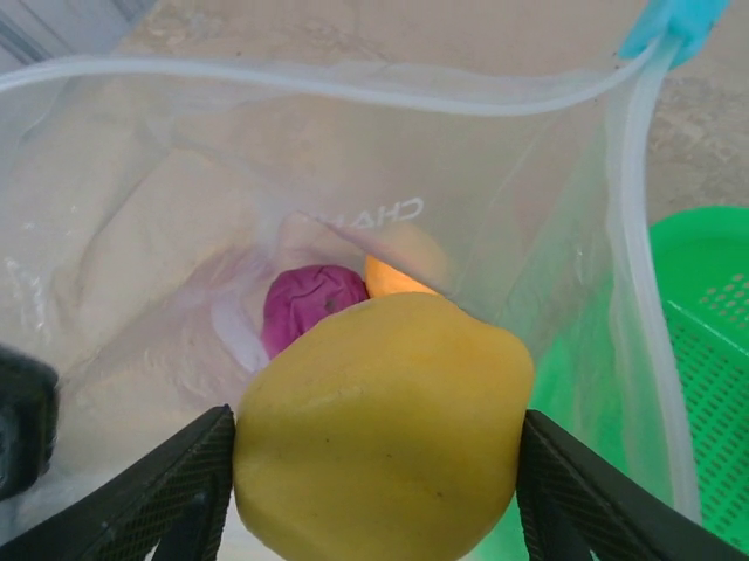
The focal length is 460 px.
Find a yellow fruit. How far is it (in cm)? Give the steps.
Pixel: (378, 429)
Opposite edges: (236, 427), (521, 427)
Apparent span = 521 − 236 = 285 px
Actual span ≈ 5.6 cm
Distance from the camera = focal length × actual span / apparent span = 460 × 5.6 / 285 = 9.0 cm
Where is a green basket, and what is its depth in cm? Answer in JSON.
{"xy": [700, 244], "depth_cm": 28.0}
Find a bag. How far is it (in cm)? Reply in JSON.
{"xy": [167, 184], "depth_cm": 42.4}
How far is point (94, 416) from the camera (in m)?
0.379
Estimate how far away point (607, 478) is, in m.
0.068
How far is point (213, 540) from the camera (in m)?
0.084
